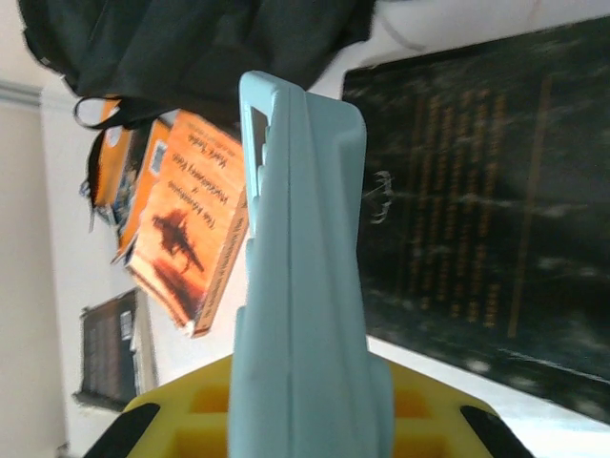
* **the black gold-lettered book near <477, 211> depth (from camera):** 16.2 cm
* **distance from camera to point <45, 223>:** 77.6 cm
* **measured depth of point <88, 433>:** 57.2 cm
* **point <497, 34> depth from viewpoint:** 17.0 cm
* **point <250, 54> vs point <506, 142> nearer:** Point <506, 142>
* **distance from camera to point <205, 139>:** 29.8 cm
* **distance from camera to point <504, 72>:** 15.6 cm
